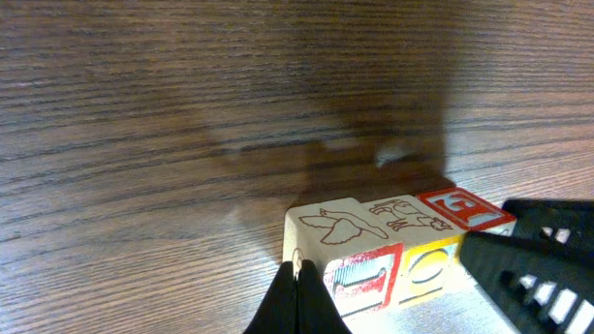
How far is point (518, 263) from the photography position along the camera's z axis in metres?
0.099

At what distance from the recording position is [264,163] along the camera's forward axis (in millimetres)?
105

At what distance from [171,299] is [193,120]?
0.065m

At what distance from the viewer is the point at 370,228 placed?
10.9cm

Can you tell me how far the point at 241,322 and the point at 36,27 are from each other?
11.8 centimetres

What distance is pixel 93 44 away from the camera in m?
0.074

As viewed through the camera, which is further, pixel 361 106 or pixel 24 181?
pixel 361 106

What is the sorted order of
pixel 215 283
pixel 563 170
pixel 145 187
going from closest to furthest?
pixel 145 187, pixel 215 283, pixel 563 170

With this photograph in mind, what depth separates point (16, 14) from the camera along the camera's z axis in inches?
2.65

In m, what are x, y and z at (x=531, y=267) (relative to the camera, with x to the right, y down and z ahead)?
(0.073, 0.031, 0.096)

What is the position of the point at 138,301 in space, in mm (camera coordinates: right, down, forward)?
(-54, 45, 106)

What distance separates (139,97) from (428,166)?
0.115 metres

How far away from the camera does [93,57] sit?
0.247ft

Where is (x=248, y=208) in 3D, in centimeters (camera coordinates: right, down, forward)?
(-1.7, 1.4, 10.9)

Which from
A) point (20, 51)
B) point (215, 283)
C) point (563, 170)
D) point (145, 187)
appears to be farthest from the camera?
point (563, 170)

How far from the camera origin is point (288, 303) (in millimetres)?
68

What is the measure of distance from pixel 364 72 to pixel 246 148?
0.047 metres

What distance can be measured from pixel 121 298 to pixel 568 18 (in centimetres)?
21.2

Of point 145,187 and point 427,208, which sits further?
point 427,208

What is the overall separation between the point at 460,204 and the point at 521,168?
6.4 centimetres

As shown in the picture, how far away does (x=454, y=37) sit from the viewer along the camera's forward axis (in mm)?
116

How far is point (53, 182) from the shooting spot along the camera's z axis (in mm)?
82

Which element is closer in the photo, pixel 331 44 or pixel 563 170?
pixel 331 44
